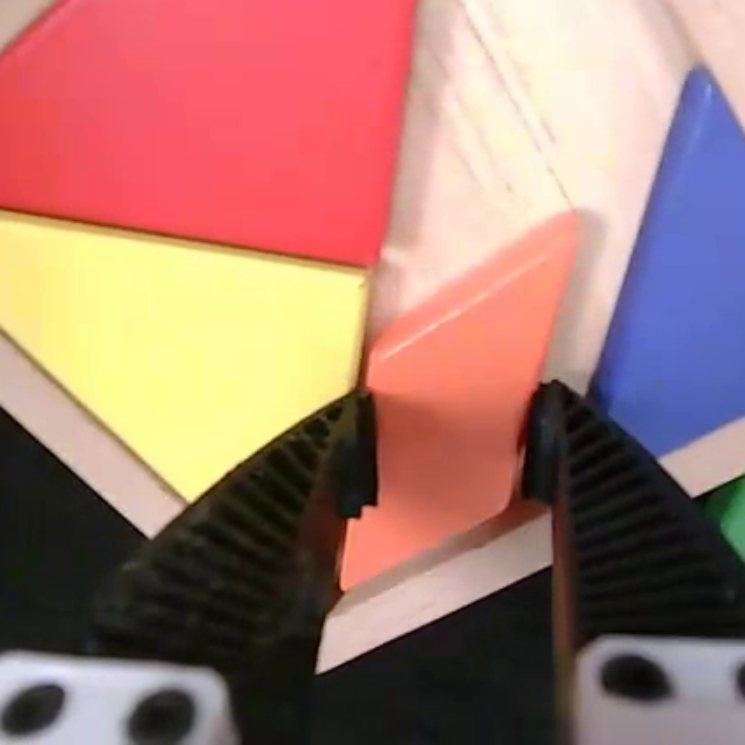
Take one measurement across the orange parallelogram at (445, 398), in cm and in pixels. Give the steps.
True size ≈ 2.5 cm
Opposite edges: (365, 377), (522, 418)
Size in pixels = √((522 - 365)² + (418 - 377)²) = 162 px
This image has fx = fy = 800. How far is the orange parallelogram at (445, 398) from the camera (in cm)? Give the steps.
Depth = focal length × true size / size in pixels = 800 × 2.5 / 162 = 12.3 cm
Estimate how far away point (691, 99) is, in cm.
10.0
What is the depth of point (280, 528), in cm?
9.5
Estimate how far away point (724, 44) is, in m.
0.10
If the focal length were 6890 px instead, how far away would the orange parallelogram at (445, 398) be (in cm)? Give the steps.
Depth = focal length × true size / size in pixels = 6890 × 2.5 / 162 = 106.3 cm
